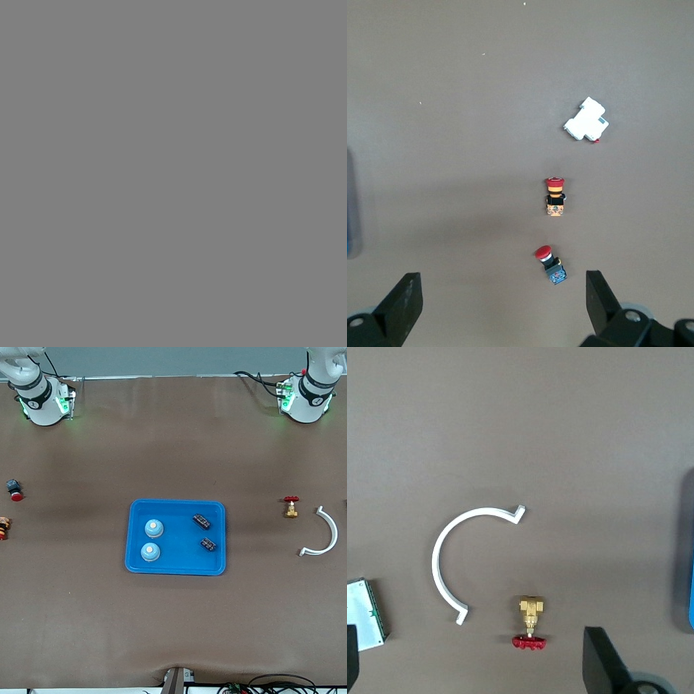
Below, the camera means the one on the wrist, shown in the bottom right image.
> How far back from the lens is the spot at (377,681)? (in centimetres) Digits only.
59.0
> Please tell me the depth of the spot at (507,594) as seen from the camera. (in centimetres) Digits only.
59.7
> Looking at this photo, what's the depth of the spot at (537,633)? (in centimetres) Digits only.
60.7
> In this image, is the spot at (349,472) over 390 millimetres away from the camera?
yes
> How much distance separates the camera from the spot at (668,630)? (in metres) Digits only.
0.628
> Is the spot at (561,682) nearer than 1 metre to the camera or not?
yes
